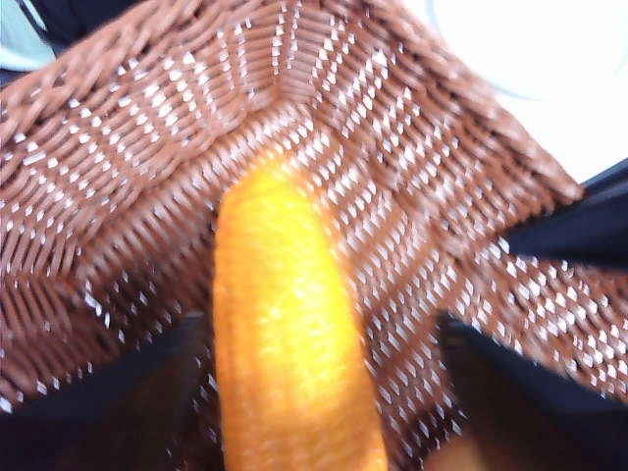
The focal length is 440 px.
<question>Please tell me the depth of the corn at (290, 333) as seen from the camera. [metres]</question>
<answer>0.128 m</answer>
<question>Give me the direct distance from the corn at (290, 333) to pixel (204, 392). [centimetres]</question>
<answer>4.1 cm</answer>
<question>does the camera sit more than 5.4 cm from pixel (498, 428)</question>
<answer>yes</answer>
